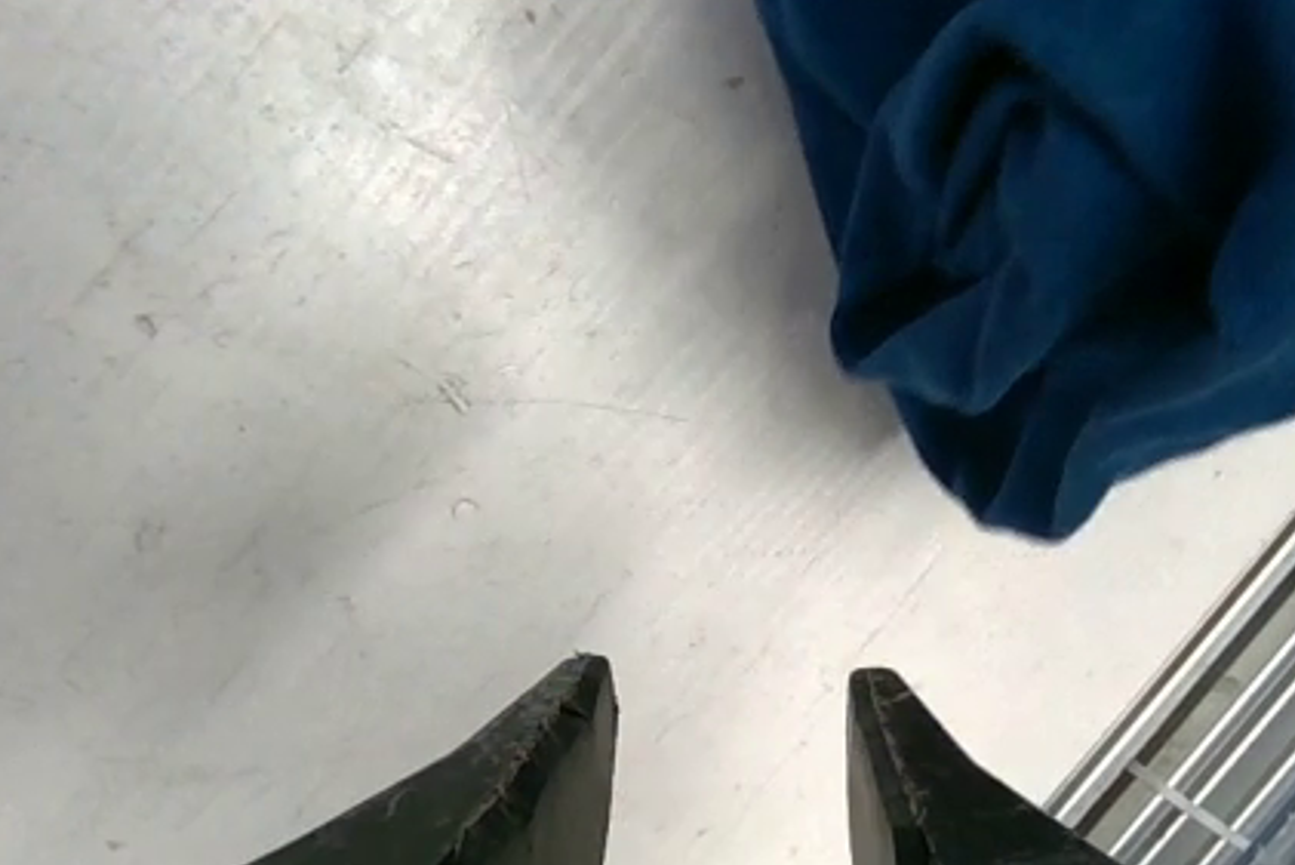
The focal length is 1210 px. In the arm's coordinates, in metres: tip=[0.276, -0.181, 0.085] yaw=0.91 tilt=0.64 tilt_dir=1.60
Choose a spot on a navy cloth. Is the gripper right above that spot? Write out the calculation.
Navy cloth: at (1195, 106)
Going straight down, the gripper lands at: (524, 476)
Error right in the picture ≈ 0.042 m
Error up in the picture ≈ 0.068 m
Picture right, in the arm's axes = (cos(yaw), sin(yaw)) = (cos(0.91), sin(0.91)) = (0.614, 0.790)
Picture up, in the arm's axes = (-sin(yaw), cos(yaw)) = (-0.790, 0.614)
Move = error right × picture right + error up × picture up = 0.042 × (0.614, 0.790) + 0.068 × (-0.790, 0.614) = (-0.028, 0.075) m
New position = tip + move = (0.276, -0.181) + (-0.028, 0.075) = (0.248, -0.106) m
Distance to move = √((-0.028)² + 0.075²) = 0.080 m
Lined up (within 0.02 m)? 0.080 ≥ 0.02, so no
